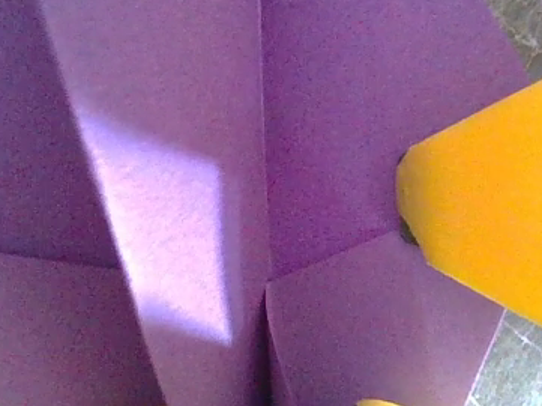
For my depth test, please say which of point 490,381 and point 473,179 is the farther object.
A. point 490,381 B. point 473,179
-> A.
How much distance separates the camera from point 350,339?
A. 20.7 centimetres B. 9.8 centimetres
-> B.
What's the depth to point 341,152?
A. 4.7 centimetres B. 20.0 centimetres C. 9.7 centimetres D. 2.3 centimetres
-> C.
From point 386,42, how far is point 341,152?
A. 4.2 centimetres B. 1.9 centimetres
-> B.
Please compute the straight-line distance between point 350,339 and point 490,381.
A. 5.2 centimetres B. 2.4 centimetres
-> A.
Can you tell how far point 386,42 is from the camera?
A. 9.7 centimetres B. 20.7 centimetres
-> A.
